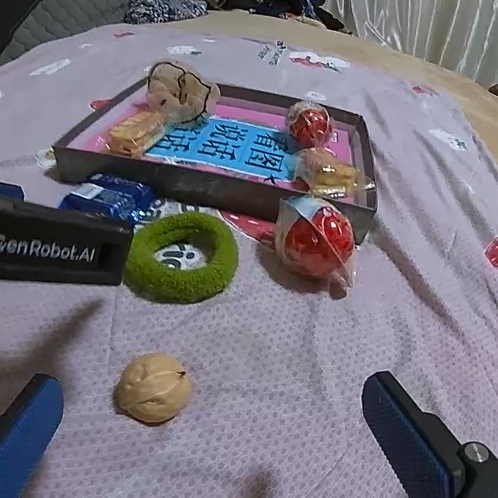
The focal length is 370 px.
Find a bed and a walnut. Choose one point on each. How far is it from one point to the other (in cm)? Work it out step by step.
Bed: at (337, 449), depth ~ 16.0 cm
Walnut: at (154, 388), depth ~ 15.8 cm
Gap in the image plane ~ 9.6 cm
Depth gap = 16.0 - 15.8 = 0.2 cm
Straight-line distance = sqrt(gap in the image plane**2 + depth gap**2) = sqrt(9.6**2 + 0.2**2) = 9.6 cm
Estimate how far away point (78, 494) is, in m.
0.133
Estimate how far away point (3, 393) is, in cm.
16.4
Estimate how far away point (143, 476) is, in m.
0.144
